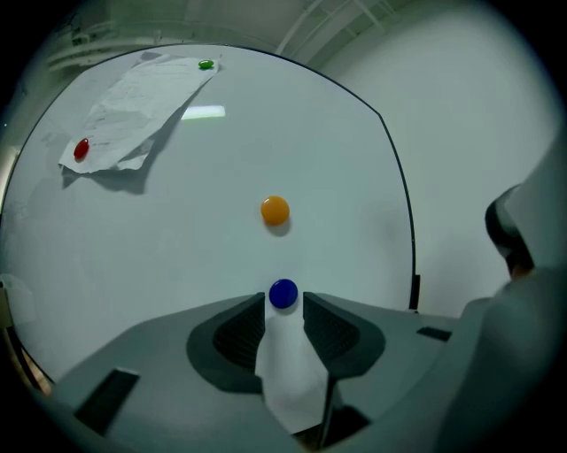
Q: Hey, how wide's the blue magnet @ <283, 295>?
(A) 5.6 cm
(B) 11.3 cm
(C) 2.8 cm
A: C
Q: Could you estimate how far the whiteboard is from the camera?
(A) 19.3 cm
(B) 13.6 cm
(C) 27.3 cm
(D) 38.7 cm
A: A
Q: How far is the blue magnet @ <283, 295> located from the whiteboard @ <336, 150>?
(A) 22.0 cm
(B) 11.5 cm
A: A
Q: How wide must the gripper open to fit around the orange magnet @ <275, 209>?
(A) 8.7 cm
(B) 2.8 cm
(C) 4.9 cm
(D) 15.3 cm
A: B
